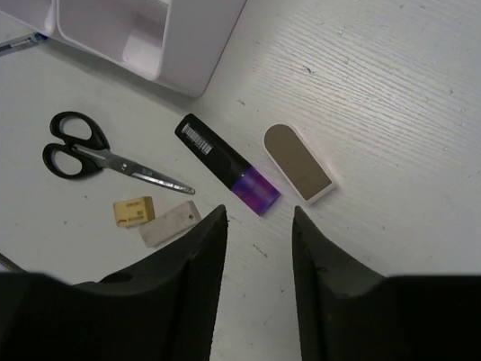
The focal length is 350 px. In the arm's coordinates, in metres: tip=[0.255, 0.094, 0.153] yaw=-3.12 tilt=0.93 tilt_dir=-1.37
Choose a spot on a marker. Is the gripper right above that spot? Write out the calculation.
Marker: at (231, 168)
Going straight down, the gripper lands at: (301, 201)
Offset right in the picture ≈ -0.060 m
Offset up in the picture ≈ 0.024 m
Picture right, in the arm's axes = (cos(yaw), sin(yaw)) = (cos(-3.12), sin(-3.12)) = (-1.000, -0.022)
Picture up, in the arm's axes = (-sin(yaw), cos(yaw)) = (0.022, -1.000)
Move = offset right × picture right + offset up × picture up = -0.060 × (-1.000, -0.022) + 0.024 × (0.022, -1.000) = (0.061, -0.023) m
Target = tip + move = (0.255, 0.094) + (0.061, -0.023) = (0.316, 0.071) m
Length of the move = √(0.061² + (-0.023)²) = 0.065 m
Lined up (within 0.02 m)? 0.065 ≥ 0.02, so no
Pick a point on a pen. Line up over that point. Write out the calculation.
Pen: at (29, 40)
Going straight down, the gripper lands at: (301, 201)
Offset right in the picture ≈ -0.279 m
Offset up in the picture ≈ 0.152 m
Picture right, in the arm's axes = (cos(yaw), sin(yaw)) = (cos(-3.12), sin(-3.12)) = (-1.000, -0.022)
Picture up, in the arm's axes = (-sin(yaw), cos(yaw)) = (0.022, -1.000)
Move = offset right × picture right + offset up × picture up = -0.279 × (-1.000, -0.022) + 0.152 × (0.022, -1.000) = (0.282, -0.146) m
Target = tip + move = (0.255, 0.094) + (0.282, -0.146) = (0.537, -0.052) m
Length of the move = √(0.282² + (-0.146)²) = 0.318 m
Lined up to begin with (within 0.02 m)? 0.318 ≥ 0.02, so no
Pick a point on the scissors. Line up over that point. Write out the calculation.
Scissors: at (91, 151)
Going straight down, the gripper lands at: (301, 201)
Offset right in the picture ≈ -0.204 m
Offset up in the picture ≈ 0.040 m
Picture right, in the arm's axes = (cos(yaw), sin(yaw)) = (cos(-3.12), sin(-3.12)) = (-1.000, -0.022)
Picture up, in the arm's axes = (-sin(yaw), cos(yaw)) = (0.022, -1.000)
Move = offset right × picture right + offset up × picture up = -0.204 × (-1.000, -0.022) + 0.040 × (0.022, -1.000) = (0.205, -0.036) m
Target = tip + move = (0.255, 0.094) + (0.205, -0.036) = (0.460, 0.058) m
Length of the move = √(0.205² + (-0.036)²) = 0.208 m
Lined up to begin with (within 0.02 m)? 0.208 ≥ 0.02, so no
